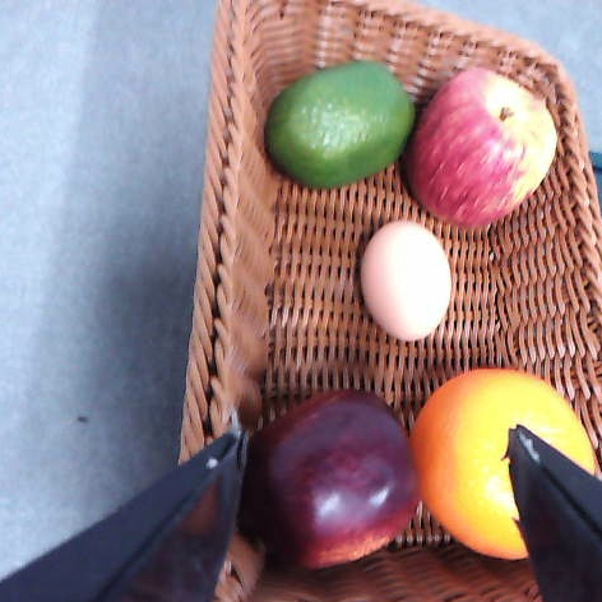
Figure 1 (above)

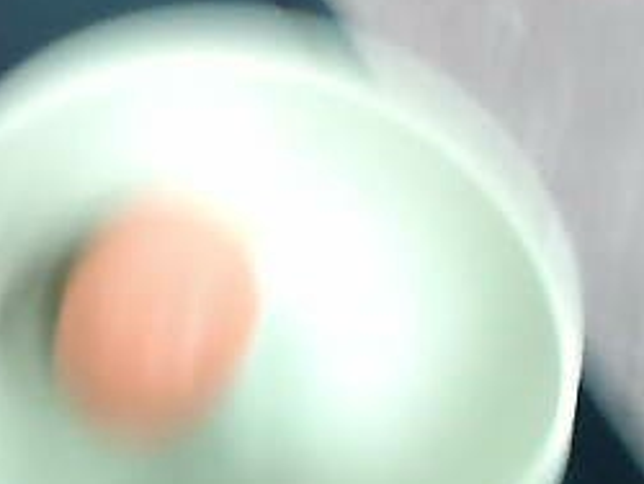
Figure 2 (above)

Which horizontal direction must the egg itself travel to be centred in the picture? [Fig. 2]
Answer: Right.
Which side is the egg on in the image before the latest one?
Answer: Right.
